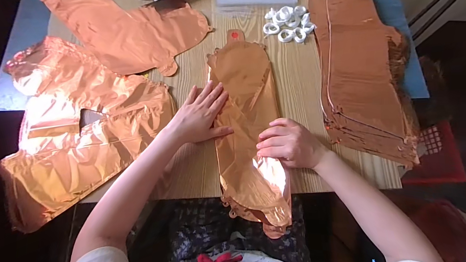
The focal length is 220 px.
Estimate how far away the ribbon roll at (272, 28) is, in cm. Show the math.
Endpoints: (262, 28), (280, 28)
Physical size ≈ 4.1 cm
Size in pixels = 280 − 262 = 18 px
Distance from the camera = focal length × physical size / size in pixels = 220 × 4.1 / 18 = 50.1 cm
